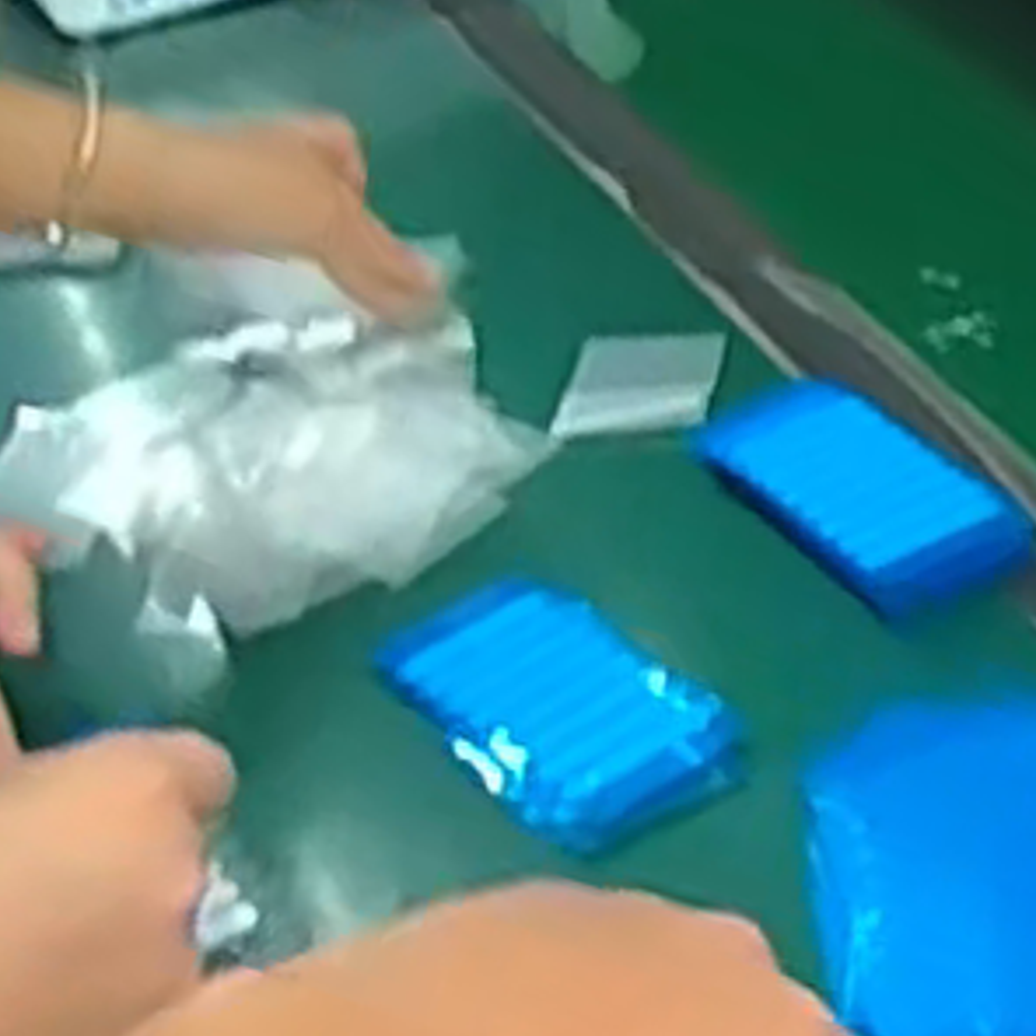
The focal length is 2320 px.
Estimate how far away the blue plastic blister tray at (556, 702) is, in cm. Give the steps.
Endpoints: (465, 599), (673, 815)
Physical span ~ 9.0 cm
Span in pixels = sqrt((673 - 465)**2 + (815 - 599)**2) = 300 px
Depth = focal length * physical span / span in pixels = 2320 * 9.0 / 300 = 69.6 cm
